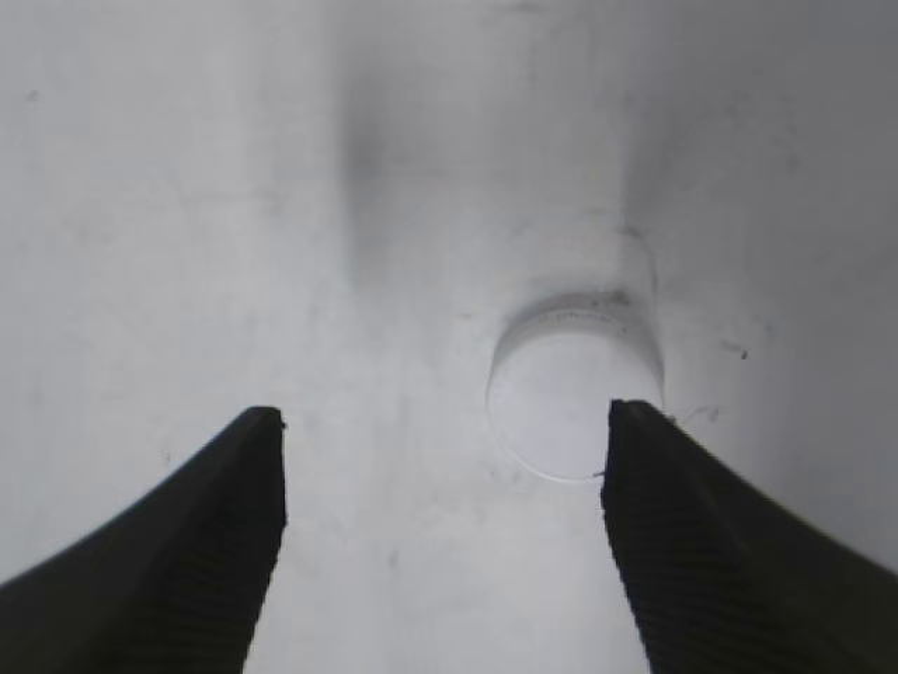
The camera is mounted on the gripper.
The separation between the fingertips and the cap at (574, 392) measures 4.3 cm.
